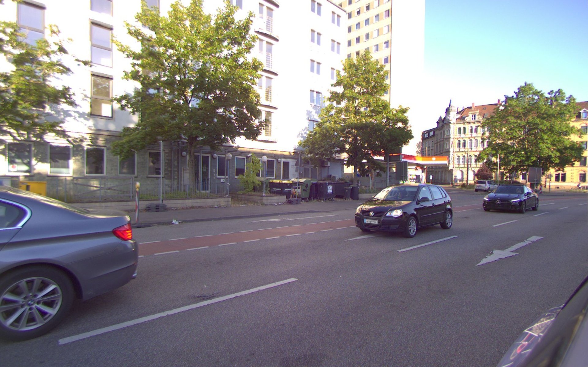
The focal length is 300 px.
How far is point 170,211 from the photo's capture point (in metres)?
13.1

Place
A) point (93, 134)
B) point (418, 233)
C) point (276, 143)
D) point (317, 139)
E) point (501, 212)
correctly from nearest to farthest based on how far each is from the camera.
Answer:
point (418, 233) < point (501, 212) < point (93, 134) < point (317, 139) < point (276, 143)

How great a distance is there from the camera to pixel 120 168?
1794 centimetres

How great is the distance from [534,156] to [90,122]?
179 ft

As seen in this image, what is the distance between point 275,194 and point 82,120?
37.1 ft

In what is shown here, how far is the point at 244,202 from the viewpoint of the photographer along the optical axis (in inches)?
703

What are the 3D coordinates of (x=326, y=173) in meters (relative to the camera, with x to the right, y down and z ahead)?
(3.57, -0.61, 30.26)

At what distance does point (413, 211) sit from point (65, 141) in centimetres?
1730

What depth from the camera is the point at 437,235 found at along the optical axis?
8375 millimetres

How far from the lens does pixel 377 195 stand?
968 centimetres

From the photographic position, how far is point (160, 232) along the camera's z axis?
29.1 ft

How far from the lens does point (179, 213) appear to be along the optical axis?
12.9m

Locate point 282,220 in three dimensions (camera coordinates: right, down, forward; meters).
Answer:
(-0.28, 1.51, 11.68)

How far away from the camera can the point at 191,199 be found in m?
14.8

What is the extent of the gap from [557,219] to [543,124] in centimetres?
4101

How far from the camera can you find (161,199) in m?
13.6

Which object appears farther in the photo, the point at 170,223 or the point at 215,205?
the point at 215,205

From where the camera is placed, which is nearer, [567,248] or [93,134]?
[567,248]

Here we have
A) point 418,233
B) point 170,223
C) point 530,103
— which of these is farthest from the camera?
point 530,103

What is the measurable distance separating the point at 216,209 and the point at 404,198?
8.91 metres

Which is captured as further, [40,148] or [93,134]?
[93,134]

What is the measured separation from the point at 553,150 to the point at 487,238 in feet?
155

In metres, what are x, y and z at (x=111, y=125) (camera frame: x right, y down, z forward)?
(-10.28, -3.02, 17.46)
